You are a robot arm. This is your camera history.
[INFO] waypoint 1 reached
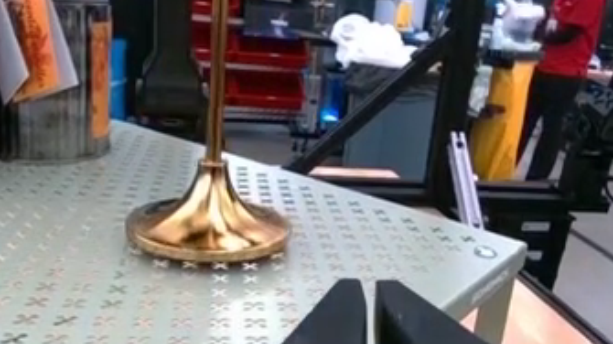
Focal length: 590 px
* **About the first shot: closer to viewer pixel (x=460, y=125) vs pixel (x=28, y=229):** Pixel (x=28, y=229)
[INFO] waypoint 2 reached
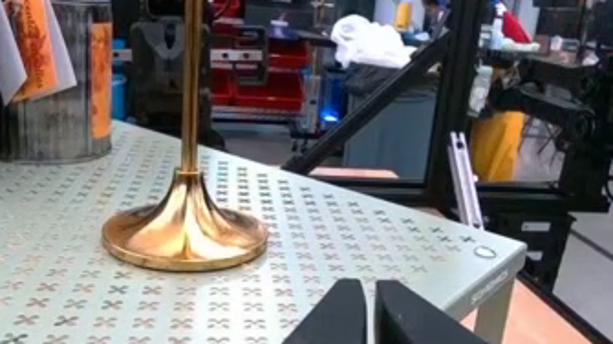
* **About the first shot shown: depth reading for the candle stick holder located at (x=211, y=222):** 24 centimeters
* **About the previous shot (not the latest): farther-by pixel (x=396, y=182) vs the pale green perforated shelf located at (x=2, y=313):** 70 centimeters
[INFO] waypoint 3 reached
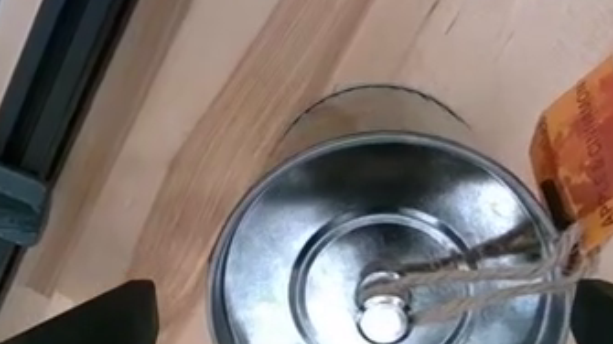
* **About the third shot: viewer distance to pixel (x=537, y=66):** 19 centimeters
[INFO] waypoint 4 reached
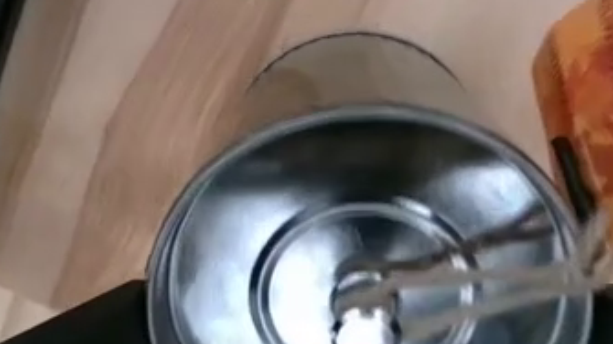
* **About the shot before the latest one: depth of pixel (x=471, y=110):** 20 centimeters
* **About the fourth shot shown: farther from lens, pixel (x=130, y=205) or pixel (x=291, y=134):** Pixel (x=130, y=205)
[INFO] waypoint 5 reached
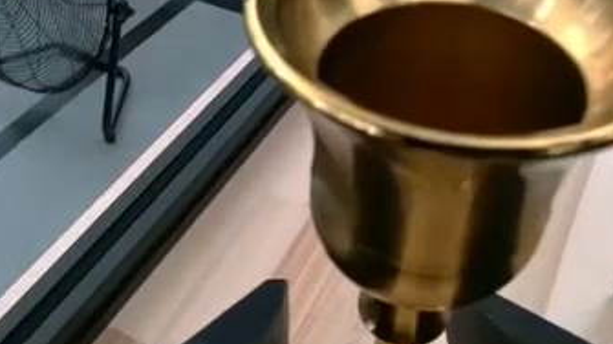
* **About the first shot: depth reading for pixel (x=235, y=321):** 19 centimeters
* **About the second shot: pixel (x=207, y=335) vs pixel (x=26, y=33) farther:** Pixel (x=26, y=33)
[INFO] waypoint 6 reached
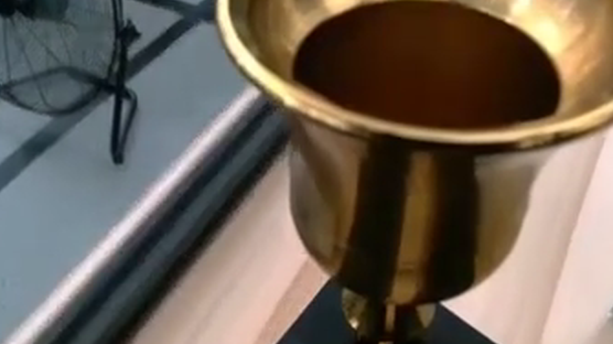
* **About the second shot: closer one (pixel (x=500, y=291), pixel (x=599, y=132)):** Pixel (x=500, y=291)
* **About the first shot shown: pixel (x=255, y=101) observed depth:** 524 centimeters
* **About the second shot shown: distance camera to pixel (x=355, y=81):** 315 centimeters
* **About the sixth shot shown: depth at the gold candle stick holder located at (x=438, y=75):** 9 centimeters
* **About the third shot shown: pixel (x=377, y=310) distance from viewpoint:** 12 centimeters
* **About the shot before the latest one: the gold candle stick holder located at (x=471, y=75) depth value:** 6 centimeters
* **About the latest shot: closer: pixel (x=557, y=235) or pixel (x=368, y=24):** Pixel (x=368, y=24)
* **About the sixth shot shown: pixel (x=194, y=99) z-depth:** 166 centimeters
